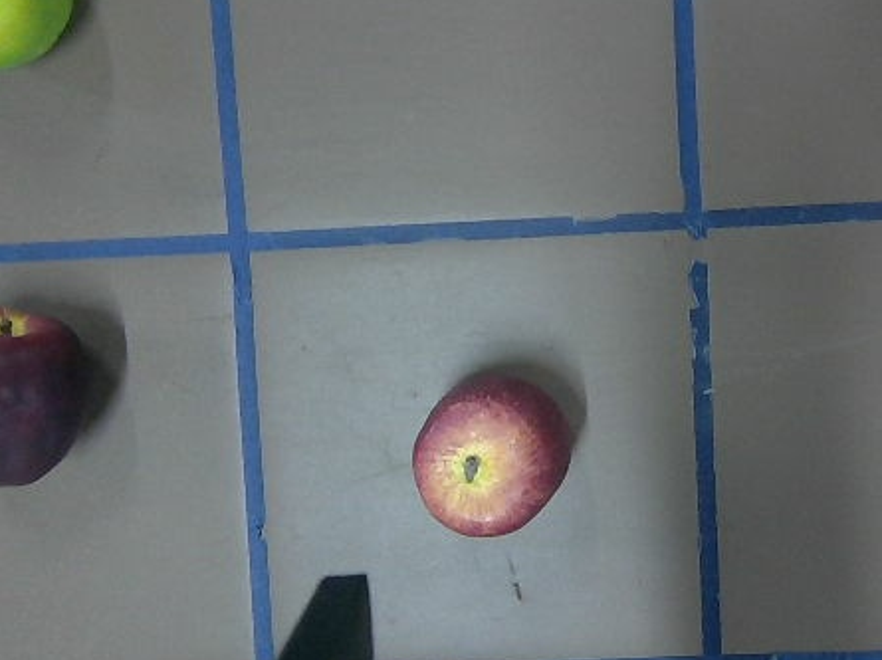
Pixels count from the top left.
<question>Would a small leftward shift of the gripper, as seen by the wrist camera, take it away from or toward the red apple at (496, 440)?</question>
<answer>toward</answer>
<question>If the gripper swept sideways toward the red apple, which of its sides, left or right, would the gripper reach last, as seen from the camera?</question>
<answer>left</answer>
